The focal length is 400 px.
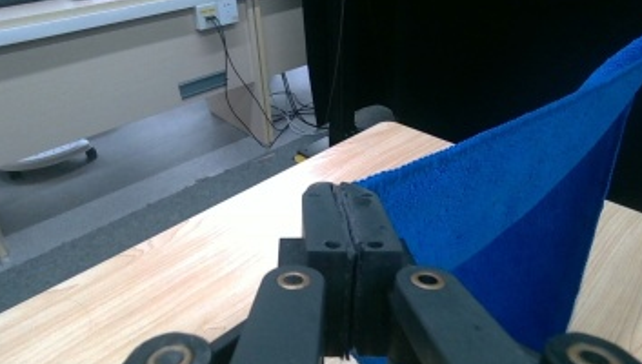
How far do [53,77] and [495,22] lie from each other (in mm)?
1408

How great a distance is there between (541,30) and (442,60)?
1.138ft

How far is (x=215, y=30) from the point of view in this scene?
152.4 cm

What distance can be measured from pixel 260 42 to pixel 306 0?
0.248 meters

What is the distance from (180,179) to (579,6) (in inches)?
58.59

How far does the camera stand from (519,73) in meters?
1.279

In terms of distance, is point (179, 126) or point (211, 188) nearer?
point (211, 188)

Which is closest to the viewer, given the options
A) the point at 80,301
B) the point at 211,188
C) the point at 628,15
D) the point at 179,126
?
the point at 80,301

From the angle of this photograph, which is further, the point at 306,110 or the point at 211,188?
the point at 306,110

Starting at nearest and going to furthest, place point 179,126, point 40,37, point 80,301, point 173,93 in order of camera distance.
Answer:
point 80,301
point 40,37
point 173,93
point 179,126

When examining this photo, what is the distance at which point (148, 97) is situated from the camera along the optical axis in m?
1.453

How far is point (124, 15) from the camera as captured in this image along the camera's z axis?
125.3 cm

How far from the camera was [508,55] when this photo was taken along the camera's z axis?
50.55 inches

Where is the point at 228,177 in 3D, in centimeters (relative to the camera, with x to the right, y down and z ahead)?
(-40.2, -1.9, 168.6)

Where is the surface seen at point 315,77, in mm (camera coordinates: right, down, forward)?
(-27, -455, 1738)

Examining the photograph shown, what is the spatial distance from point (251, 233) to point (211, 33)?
1247mm

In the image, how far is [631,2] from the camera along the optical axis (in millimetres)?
1020

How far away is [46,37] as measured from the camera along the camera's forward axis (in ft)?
3.814

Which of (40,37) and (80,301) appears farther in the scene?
(40,37)

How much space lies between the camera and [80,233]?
1.396m

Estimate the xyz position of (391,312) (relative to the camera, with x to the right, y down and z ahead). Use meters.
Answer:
(0.013, 0.025, 0.076)

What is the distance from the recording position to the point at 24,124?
3.987 feet

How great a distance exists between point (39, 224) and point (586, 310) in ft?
5.602
